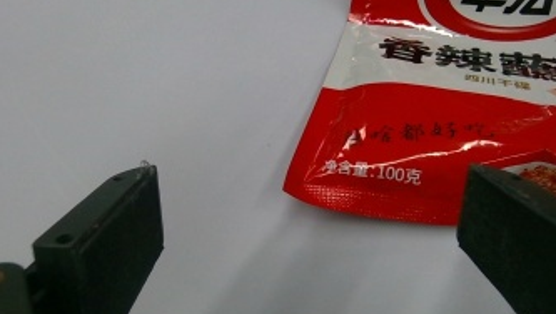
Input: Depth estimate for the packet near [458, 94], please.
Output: Approx. 15.7 centimeters
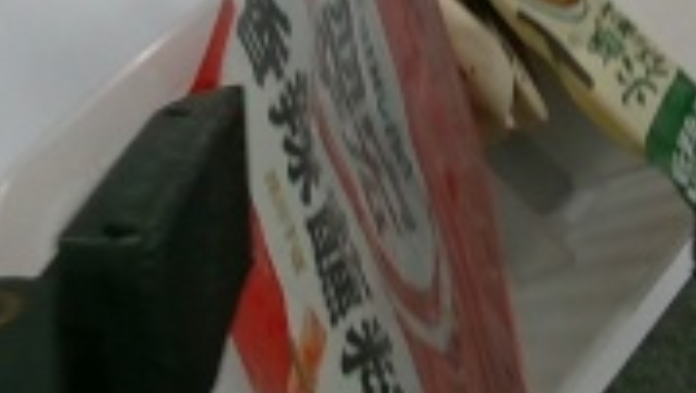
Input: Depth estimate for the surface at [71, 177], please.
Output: Approx. 27.8 centimeters
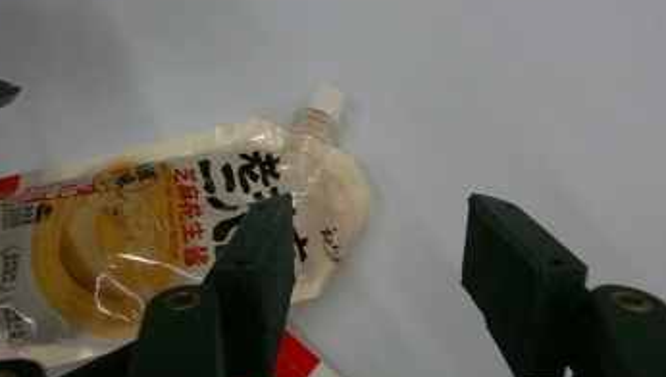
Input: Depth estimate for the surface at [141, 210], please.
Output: Approx. 15.8 centimeters
